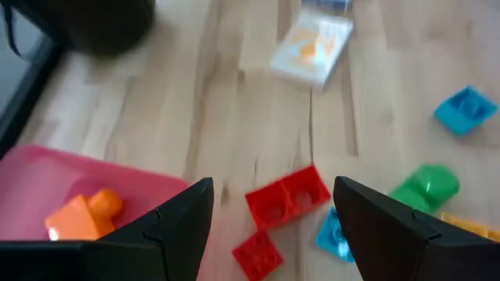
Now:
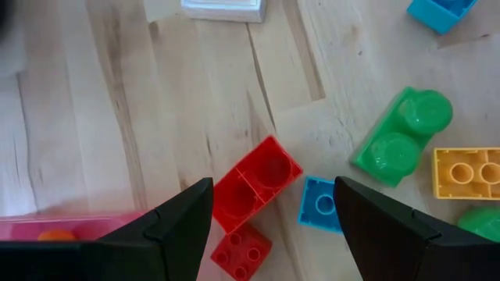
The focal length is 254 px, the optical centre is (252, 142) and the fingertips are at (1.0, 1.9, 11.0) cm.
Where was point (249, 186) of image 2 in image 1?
[284, 198]
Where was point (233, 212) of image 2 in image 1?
[263, 218]
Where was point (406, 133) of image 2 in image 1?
[421, 195]
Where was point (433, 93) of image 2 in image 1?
[443, 168]
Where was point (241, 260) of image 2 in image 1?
[258, 260]
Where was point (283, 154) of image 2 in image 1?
[318, 180]
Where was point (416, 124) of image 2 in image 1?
[428, 187]
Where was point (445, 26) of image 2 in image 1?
[463, 129]
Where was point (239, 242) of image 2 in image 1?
[261, 244]
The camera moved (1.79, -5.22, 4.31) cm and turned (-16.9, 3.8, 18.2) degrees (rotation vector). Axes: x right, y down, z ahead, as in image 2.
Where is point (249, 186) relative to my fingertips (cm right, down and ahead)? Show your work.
In image 1: (284, 198)
Lens distortion: small
Without the rotation = (284, 198) rotated by (16.9, -3.8, -18.2) degrees = (271, 113)
Parallax in y = 113 - 186 = -73 px
Pixels from centre = 113 - 142 = -29 px
Depth = (focal length · move down - pixels from centre · move ahead) / parallax = (254 · (-5.22) - (-29) · 4.31) / (-73) = (-1325.88 - (-124.99)) / (-73) = -1200.89 / (-73) = 16.5 cm
Right of the camera = (x - centre x) · depth / focal length = (249 - 252) · 16.5 / 254 = -0.2 cm
Down from the camera = (y - centre y) · depth / focal length = (186 - 142) · 16.5 / 254 = 2.9 cm
Offset = (right, down, depth) - fingertips = (-0.2, 2.9, 16.5) - (1.0, 1.9, 11.0) = (-1.2, 1.0, 5.5) cm
Would the fingertips close on that exact spot? no
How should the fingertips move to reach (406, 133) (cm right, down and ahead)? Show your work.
In image 1: (421, 195)
Lens distortion: small
Without the rotation = (421, 195) rotated by (16.9, -3.8, -18.2) degrees = (396, 69)
Parallax in y = 69 - 133 = -64 px
Pixels from centre = 69 - 142 = -73 px
Depth = (focal length · move down - pixels from centre · move ahead) / parallax = (254 · (-5.22) - (-73) · 4.31) / (-64) = (-1325.88 - (-314.63)) / (-64) = -1011.25 / (-64) = 15.8 cm
Right of the camera ≈ 9.7 cm
Down from the camera ≈ -0.6 cm
Offset = (right, down, depth) - fingertips = (9.7, -0.6, 15.8) - (1.0, 1.9, 11.0) = (8.7, -2.5, 4.8) cm
Would the fingertips close on that exact spot? no
